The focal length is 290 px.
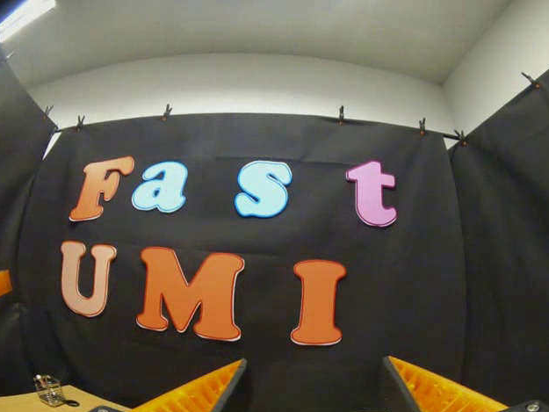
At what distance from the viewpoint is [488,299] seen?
0.674 metres

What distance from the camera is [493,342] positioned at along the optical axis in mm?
586

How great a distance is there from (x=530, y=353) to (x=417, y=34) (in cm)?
238.5

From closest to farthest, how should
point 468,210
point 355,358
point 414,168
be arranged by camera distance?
point 355,358 < point 468,210 < point 414,168

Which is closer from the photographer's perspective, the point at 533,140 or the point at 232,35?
the point at 533,140

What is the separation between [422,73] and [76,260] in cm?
285.7

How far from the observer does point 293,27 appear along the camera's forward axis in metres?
1.849

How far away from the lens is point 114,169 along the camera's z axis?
3.256 feet

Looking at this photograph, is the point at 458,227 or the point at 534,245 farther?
the point at 458,227

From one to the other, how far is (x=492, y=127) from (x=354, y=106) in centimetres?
141.1

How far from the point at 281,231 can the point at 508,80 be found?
171.9 centimetres

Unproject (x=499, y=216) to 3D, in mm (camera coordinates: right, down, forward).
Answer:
(738, 15, 720)

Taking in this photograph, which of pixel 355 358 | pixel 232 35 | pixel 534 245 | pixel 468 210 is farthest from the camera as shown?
pixel 232 35

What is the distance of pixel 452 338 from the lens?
724mm

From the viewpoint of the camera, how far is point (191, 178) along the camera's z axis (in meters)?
0.999

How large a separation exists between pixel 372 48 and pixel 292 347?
8.052 feet

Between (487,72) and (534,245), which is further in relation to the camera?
(487,72)

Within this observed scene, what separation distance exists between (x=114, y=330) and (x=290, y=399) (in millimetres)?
641

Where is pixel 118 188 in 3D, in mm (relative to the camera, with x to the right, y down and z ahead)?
(-602, -93, 967)

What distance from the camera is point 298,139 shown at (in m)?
1.085

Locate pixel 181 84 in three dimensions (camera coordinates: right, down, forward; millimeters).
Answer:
(-787, -1132, 2039)

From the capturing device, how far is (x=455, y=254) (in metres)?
0.857

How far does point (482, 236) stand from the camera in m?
0.779
